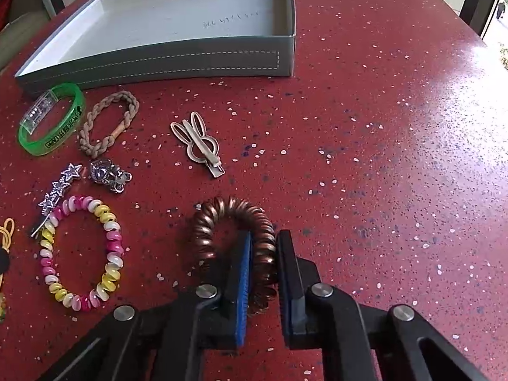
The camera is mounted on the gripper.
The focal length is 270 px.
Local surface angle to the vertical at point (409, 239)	90 deg
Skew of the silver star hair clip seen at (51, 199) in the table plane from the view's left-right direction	68 deg
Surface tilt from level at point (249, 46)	89 deg
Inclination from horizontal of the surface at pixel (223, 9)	0 deg
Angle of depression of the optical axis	62 deg
